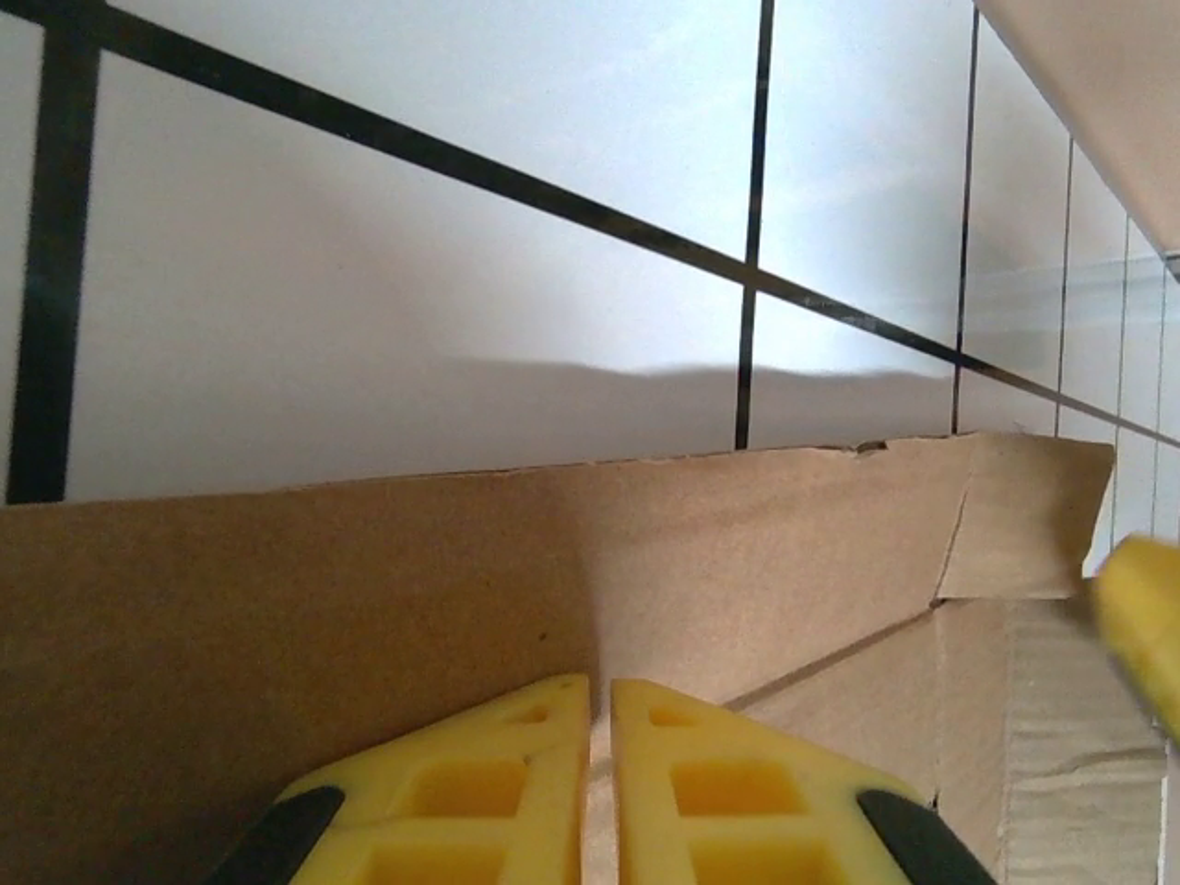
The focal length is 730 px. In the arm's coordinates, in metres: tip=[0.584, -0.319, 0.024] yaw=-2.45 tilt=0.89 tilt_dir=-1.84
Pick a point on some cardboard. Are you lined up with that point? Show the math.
Cardboard: at (203, 649)
Spot straight below the gripper: (550, 695)
Error right in the picture ≈ -0.046 m
Error up in the picture ≈ 0.016 m
Picture right, in the arm's axes = (cos(yaw), sin(yaw)) = (cos(-2.45), sin(-2.45)) = (-0.770, -0.638)
Picture up, in the arm's axes = (-sin(yaw), cos(yaw)) = (0.638, -0.770)
Move = error right × picture right + error up × picture up = -0.046 × (-0.770, -0.638) + 0.016 × (0.638, -0.770) = (0.046, 0.017) m
Target = tip + move = (0.584, -0.319) + (0.046, 0.017) = (0.630, -0.302) m
Length of the move = √(0.046² + 0.017²) = 0.049 m
Lined up (within 0.02 m)? 0.049 ≥ 0.02, so no
